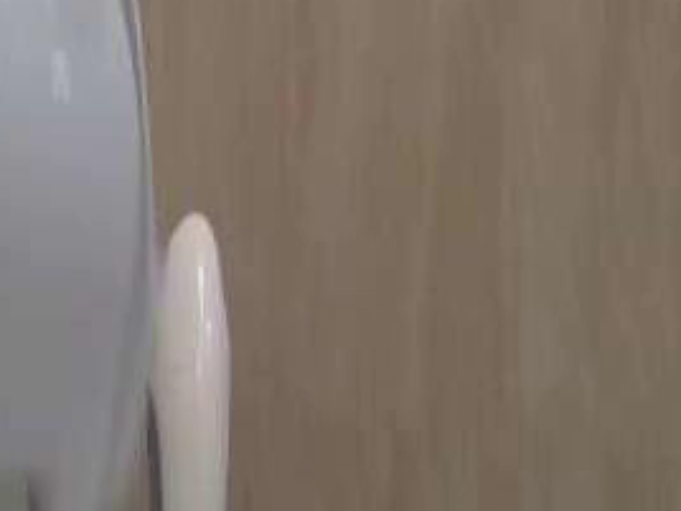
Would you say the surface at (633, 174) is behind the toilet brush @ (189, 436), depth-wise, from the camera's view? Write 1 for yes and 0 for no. 1
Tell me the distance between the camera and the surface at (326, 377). 59.3 cm
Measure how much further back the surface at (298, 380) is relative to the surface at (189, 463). 40.3 cm
